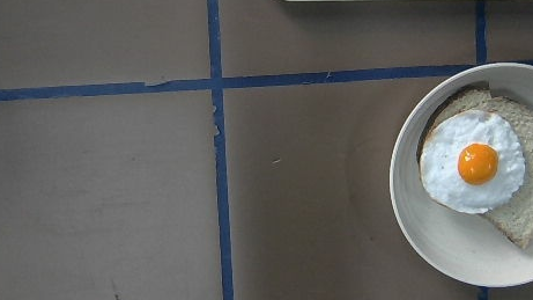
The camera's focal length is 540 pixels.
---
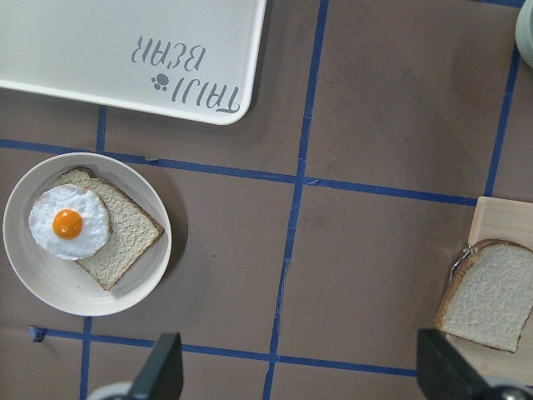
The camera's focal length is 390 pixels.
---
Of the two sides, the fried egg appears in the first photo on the right.
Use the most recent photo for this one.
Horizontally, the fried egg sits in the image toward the left.
